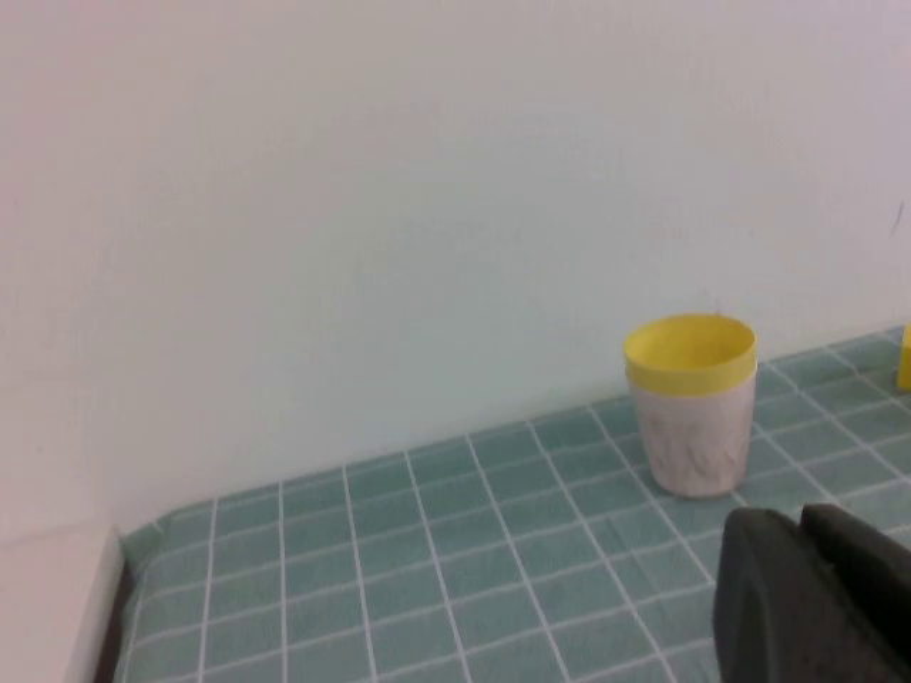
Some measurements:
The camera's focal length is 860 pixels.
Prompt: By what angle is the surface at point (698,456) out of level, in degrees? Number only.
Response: 79

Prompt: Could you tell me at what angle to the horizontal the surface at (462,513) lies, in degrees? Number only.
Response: 0

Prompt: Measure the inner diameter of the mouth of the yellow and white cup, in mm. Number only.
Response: 69

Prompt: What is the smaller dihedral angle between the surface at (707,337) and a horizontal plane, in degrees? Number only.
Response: 75

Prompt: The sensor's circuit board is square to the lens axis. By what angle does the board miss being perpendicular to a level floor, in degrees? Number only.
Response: 25

